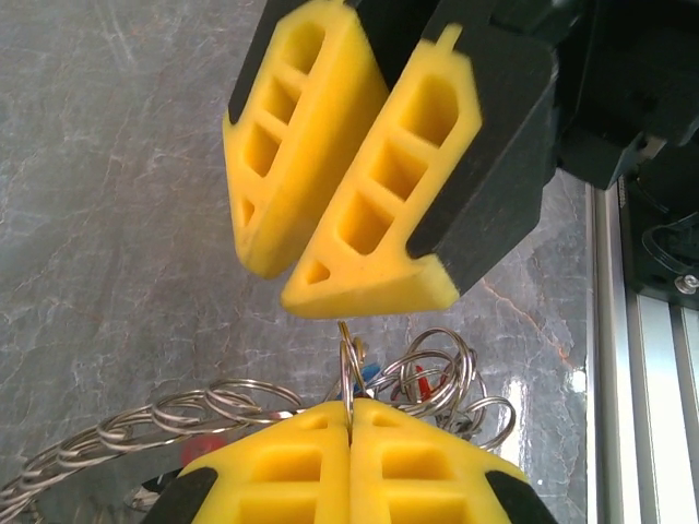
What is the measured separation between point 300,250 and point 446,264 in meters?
0.047

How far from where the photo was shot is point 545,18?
0.068 m

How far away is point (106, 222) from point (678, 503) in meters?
0.382

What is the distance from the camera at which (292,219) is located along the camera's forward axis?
106 mm

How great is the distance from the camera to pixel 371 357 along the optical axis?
0.258 meters

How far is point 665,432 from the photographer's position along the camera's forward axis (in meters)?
0.247

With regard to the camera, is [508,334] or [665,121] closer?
[665,121]

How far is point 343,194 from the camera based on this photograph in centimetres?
8.7

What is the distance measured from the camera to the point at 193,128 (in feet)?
1.152

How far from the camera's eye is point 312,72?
0.091 metres

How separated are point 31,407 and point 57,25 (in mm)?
378

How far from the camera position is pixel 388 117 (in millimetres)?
81

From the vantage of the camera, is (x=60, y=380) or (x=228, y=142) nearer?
(x=228, y=142)

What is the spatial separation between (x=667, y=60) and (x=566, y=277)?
0.802 feet

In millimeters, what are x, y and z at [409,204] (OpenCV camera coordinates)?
(12, -11, 79)

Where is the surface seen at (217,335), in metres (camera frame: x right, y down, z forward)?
(-0.076, 0.044, 0.257)

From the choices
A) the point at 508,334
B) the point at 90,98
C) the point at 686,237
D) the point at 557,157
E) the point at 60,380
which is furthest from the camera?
the point at 90,98

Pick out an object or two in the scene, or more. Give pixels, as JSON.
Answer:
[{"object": "blue tag", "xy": [368, 374]}]
